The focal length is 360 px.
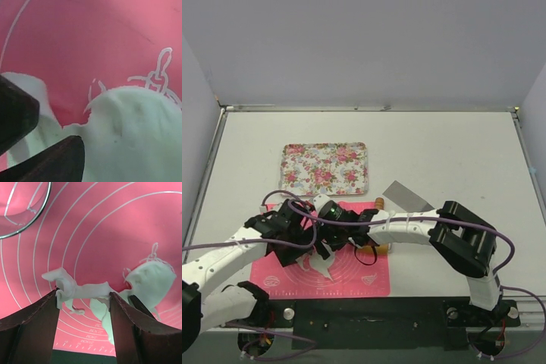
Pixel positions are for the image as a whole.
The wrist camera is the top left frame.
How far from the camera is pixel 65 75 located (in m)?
0.168

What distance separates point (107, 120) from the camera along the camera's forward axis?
0.523 feet

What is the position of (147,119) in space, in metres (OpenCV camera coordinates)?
(0.024, 0.012, 0.153)

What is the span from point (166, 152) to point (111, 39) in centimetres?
5.4

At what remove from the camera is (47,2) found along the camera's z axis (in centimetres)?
16.5

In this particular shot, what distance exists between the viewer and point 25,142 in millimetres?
177

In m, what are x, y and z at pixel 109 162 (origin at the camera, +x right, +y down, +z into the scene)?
(0.009, 0.032, 0.162)

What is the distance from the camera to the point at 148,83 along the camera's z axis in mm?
152

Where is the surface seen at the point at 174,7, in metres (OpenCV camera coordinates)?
(0.034, -0.034, 0.143)

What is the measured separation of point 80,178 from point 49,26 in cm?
6.7

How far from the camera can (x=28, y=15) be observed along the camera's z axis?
0.170m

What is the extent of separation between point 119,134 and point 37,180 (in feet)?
0.193

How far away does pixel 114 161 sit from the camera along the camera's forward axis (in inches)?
6.33

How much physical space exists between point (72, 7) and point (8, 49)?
0.121 feet

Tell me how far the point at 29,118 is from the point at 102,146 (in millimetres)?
35

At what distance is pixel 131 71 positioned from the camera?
15.5 cm

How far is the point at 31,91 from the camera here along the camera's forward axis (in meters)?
0.170
